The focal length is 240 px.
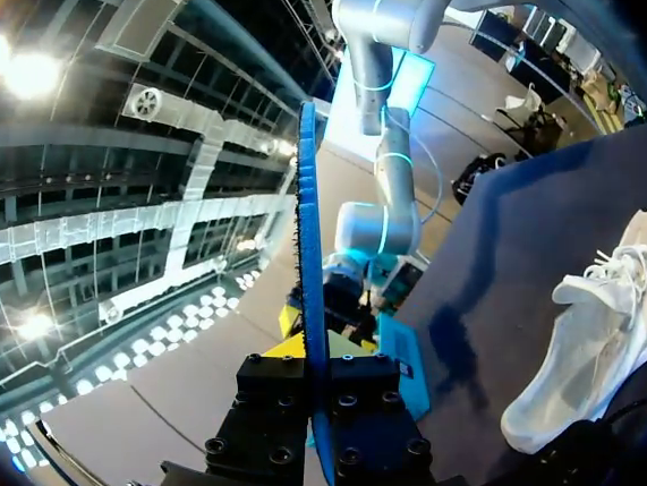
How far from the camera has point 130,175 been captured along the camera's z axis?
315.4cm

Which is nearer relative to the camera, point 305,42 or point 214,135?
point 214,135

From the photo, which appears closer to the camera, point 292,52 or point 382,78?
point 382,78

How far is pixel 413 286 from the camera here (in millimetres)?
2001

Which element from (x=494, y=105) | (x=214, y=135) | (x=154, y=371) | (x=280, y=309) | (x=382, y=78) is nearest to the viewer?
(x=382, y=78)

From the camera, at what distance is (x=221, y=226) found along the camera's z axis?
5.929 metres

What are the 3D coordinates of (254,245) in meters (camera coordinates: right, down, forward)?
(-2.065, 0.071, 6.976)

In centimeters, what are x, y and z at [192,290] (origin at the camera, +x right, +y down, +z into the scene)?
(-338.4, 124.0, 545.0)

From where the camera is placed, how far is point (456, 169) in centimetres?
194.9

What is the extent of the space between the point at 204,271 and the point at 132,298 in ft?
7.327

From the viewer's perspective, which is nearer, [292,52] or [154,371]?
[154,371]

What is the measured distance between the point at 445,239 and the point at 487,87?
1888mm

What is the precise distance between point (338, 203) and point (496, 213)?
6.479 feet

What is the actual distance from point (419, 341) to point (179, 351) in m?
1.877

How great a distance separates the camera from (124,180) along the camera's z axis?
3.046 meters

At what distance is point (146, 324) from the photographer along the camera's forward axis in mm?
4093

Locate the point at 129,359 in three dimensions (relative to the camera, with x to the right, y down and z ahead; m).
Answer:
(-3.991, 2.445, 3.296)

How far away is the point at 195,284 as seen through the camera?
5636 mm

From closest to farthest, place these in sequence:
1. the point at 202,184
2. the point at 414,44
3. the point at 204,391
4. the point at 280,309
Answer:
the point at 414,44, the point at 204,391, the point at 280,309, the point at 202,184

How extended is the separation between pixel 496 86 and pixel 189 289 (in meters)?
7.019

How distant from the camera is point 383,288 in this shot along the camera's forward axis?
6.563 feet

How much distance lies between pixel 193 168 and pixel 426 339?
180.62 inches

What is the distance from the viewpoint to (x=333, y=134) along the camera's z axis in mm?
1989
